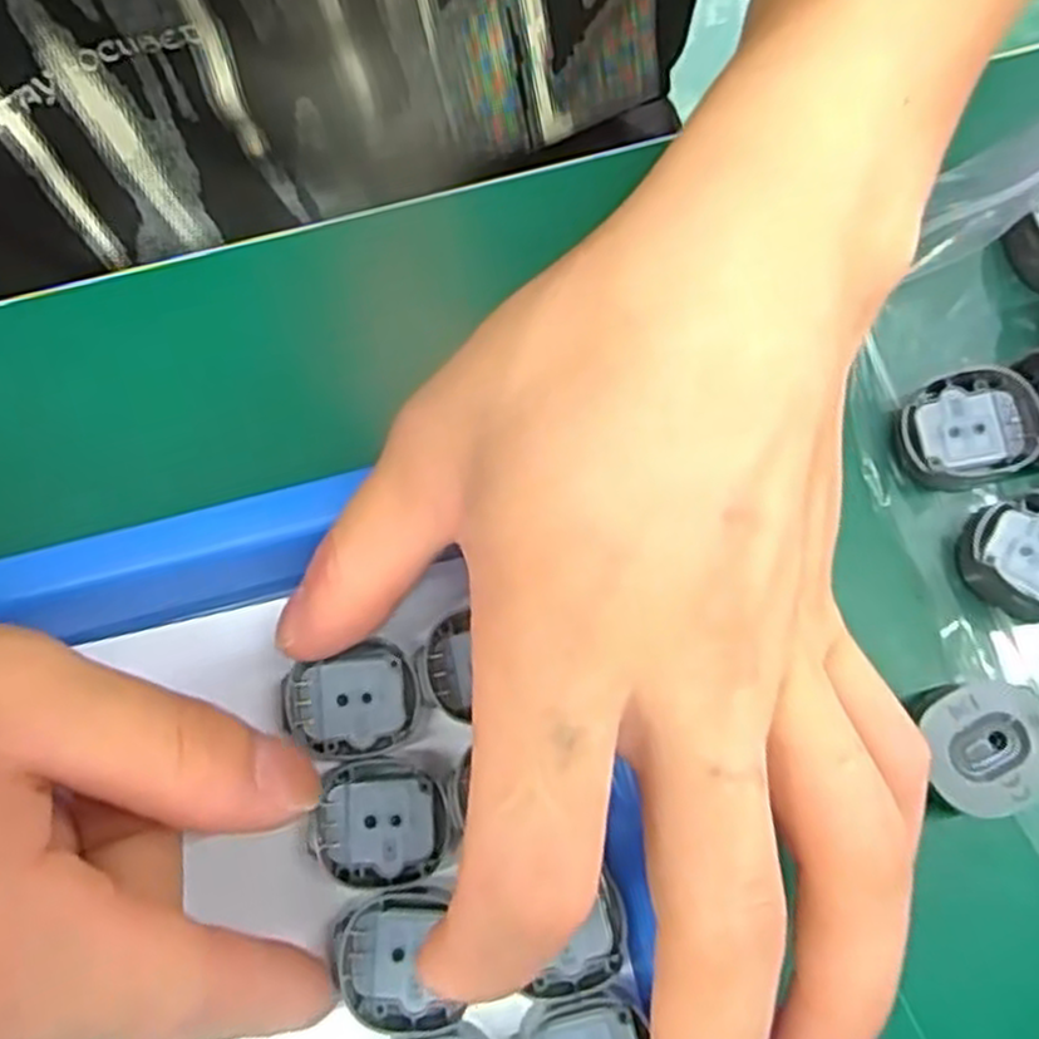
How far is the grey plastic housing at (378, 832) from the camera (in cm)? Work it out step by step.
Opposite edges: (307, 825), (450, 825)
Real size ~ 2.9 cm
Size in pixels = 450 - 307 = 143 px
Focal length ~ 930 px
Distance = focal length * real size / size in pixels = 930 * 2.9 / 143 = 18.9 cm
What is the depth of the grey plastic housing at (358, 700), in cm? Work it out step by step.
Opposite edges: (281, 700), (419, 700)
Real size ~ 2.9 cm
Size in pixels = 419 - 281 = 138 px
Distance = focal length * real size / size in pixels = 930 * 2.9 / 138 = 19.5 cm
